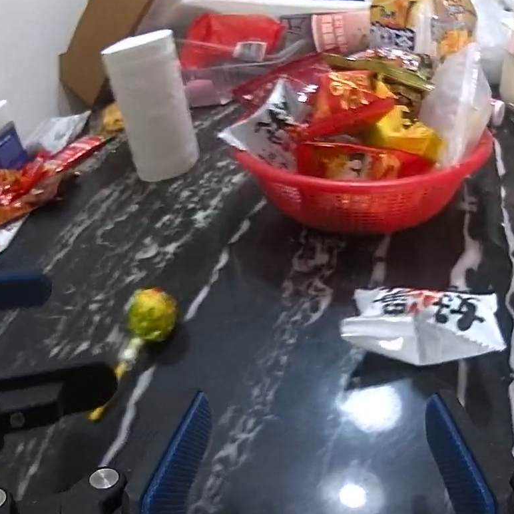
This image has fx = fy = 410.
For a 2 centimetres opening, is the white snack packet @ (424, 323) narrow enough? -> No
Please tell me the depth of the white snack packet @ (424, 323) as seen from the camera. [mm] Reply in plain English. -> From the viewpoint of this photo, the white snack packet @ (424, 323) is 179 millimetres away.
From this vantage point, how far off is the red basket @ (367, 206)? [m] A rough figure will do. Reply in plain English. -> The estimated depth of the red basket @ (367, 206) from the camera is 0.22 metres.
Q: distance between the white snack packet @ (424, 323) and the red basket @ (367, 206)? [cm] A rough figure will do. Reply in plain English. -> Measured in 3D, the distance from the white snack packet @ (424, 323) to the red basket @ (367, 206) is 8 centimetres.
